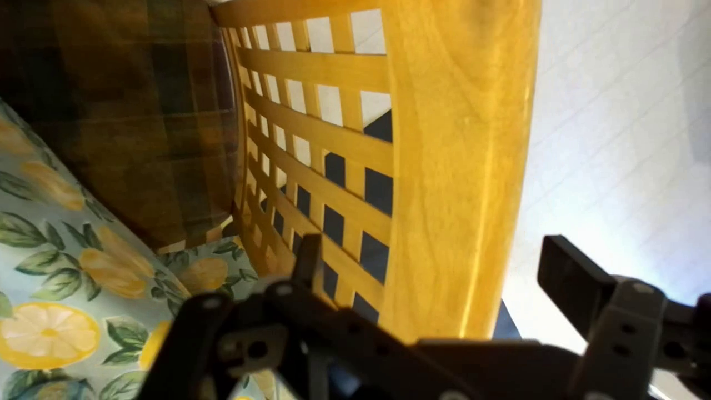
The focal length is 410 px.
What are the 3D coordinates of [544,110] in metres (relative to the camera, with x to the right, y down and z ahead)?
(0.704, -0.337, 1.529)

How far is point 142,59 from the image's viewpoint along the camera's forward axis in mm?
571

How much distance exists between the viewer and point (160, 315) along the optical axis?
0.44 meters

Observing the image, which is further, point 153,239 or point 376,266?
point 153,239

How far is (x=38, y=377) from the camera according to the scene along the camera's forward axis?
0.38m

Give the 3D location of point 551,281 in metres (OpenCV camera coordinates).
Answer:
(0.072, 0.030, 0.151)

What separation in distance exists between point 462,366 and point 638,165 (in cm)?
216.6

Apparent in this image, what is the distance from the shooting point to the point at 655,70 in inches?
66.04

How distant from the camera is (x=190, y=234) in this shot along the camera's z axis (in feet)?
2.28

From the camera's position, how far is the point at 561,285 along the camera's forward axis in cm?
14.4

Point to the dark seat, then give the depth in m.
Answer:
[145,111], 0.598 m

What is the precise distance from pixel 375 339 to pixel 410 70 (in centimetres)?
19.5

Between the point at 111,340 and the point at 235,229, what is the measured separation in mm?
347

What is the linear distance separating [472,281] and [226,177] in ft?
1.70

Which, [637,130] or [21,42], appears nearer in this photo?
[21,42]

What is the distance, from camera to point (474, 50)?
0.21 m

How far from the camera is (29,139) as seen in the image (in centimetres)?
48.4

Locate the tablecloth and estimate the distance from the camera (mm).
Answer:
(56, 261), 358 mm

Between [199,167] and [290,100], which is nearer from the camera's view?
[290,100]
